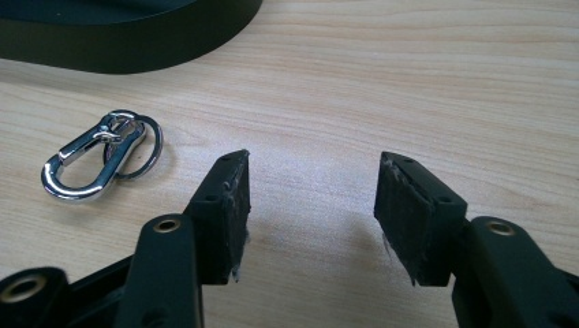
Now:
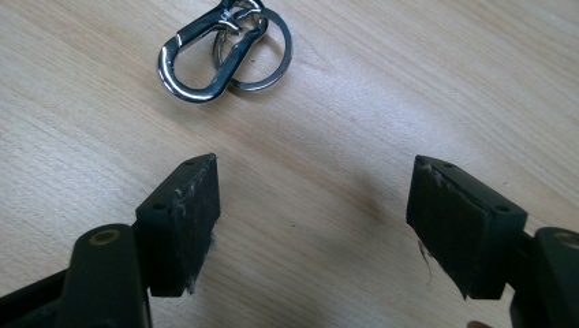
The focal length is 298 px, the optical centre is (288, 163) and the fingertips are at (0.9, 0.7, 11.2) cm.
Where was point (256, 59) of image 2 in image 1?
[142, 155]
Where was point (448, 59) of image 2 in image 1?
[303, 104]
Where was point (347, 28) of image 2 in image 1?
[214, 110]
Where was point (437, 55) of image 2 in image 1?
[293, 104]
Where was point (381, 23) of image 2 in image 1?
[241, 99]
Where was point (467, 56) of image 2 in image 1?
[319, 97]
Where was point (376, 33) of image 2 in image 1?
[238, 106]
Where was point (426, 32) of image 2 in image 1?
[279, 92]
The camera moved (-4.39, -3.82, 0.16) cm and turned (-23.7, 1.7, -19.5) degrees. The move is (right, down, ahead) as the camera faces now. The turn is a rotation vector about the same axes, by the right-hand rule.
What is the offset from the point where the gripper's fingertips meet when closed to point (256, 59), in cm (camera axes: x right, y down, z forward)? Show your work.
Same point in image 1: (142, 155)
Lens distortion: small
Corrected for the turn = (142, 155) rotated by (23.7, -1.7, 19.5) degrees = (145, -38)
Parallax in x = 145 - 256 = -111 px
Pixels from centre = 145 - 288 = -143 px
Depth = (focal length * move right - pixels from centre * move ahead) / parallax = (298 * (-4.39) - (-143) * 0.16) / (-111) = (-1308.22 - (-22.88)) / (-111) = -1285.34 / (-111) = 11.6 cm
Right of the camera = (x - centre x) * depth / focal length = (256 - 288) * 11.6 / 298 = -1.2 cm
Down from the camera = (y - centre y) * depth / focal length = (59 - 163) * 11.6 / 298 = -4.0 cm
Offset = (right, down, depth) - fingertips = (-1.2, -4.0, 11.6) - (0.9, 0.7, 11.2) = (-2.1, -4.7, 0.4) cm
Between the fingers? no
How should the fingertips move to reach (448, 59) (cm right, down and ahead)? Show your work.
Same point in image 1: (303, 104)
Lens distortion: small
Corrected for the turn = (303, 104) rotated by (23.7, -1.7, 19.5) degrees = (342, -32)
Parallax in x = 342 - 448 = -106 px
Pixels from centre = 342 - 288 = 54 px
Depth = (focal length * move right - pixels from centre * move ahead) / parallax = (298 * (-4.39) - 54 * 0.16) / (-106) = (-1308.22 - 8.64) / (-106) = -1316.86 / (-106) = 12.4 cm
Right of the camera = (x - centre x) * depth / focal length = (448 - 288) * 12.4 / 298 = 6.7 cm
Down from the camera = (y - centre y) * depth / focal length = (59 - 163) * 12.4 / 298 = -4.3 cm
Offset = (right, down, depth) - fingertips = (6.7, -4.3, 12.4) - (0.9, 0.7, 11.2) = (5.8, -5.0, 1.2) cm
Between the fingers? no
